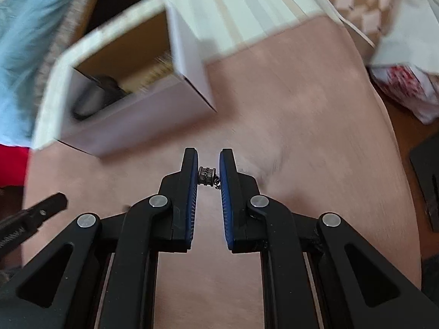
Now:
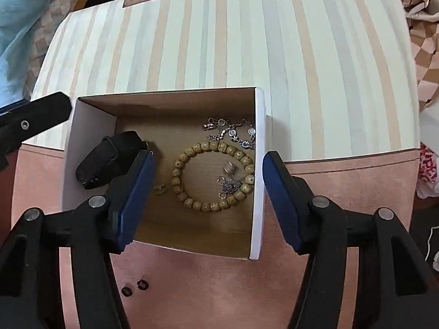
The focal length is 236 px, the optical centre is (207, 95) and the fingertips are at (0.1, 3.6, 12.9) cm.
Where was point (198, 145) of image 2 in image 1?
[153, 71]
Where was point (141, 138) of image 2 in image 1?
[120, 87]
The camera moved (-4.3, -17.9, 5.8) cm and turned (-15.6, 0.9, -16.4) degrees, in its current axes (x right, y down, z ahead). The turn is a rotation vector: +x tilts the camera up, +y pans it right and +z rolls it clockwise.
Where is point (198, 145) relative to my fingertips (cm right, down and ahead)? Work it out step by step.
In image 1: (153, 71)
Lens distortion: small
Without the rotation = (153, 71) rotated by (15.6, -0.9, 16.4) degrees = (164, -13)
Parallax in y = -13 - 145 = -158 px
Pixels from centre = -13 - 95 = -108 px
Depth = (focal length × move down - pixels from centre × move ahead) / parallax = (236 × (-17.9) - (-108) × 5.8) / (-158) = (-4224.4 - (-626.4)) / (-158) = -3598 / (-158) = 22.8 cm
Right of the camera = (x - centre x) × depth / focal length = (198 - 207) × 22.8 / 236 = -0.9 cm
Down from the camera = (y - centre y) × depth / focal length = (145 - 95) × 22.8 / 236 = 4.8 cm
From the fingertips = (right, down, depth) - fingertips = (-0.9, 4.8, 22.8) - (0.1, 3.6, 12.9) = (-1.0, 1.2, 9.9) cm
Would closing now pinch that exact spot? no
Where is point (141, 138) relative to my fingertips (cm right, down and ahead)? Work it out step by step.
In image 1: (120, 87)
Lens distortion: small
Without the rotation = (120, 87) rotated by (15.6, -0.9, 16.4) degrees = (126, -6)
Parallax in y = -6 - 138 = -144 px
Pixels from centre = -6 - 95 = -101 px
Depth = (focal length × move down - pixels from centre × move ahead) / parallax = (236 × (-17.9) - (-101) × 5.8) / (-144) = (-4224.4 - (-585.8)) / (-144) = -3638.6 / (-144) = 25.3 cm
Right of the camera ≈ -7.4 cm
Down from the camera ≈ 4.7 cm
From the fingertips = (right, down, depth) - fingertips = (-7.4, 4.7, 25.3) - (0.1, 3.6, 12.9) = (-7.5, 1.1, 12.4) cm
Would closing now pinch that exact spot? no
